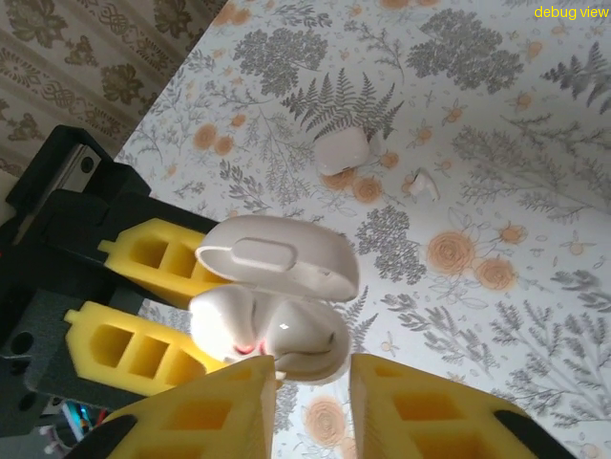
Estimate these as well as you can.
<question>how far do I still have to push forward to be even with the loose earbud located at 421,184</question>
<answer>27.9 cm.</answer>
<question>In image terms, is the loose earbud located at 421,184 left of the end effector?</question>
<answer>No.</answer>
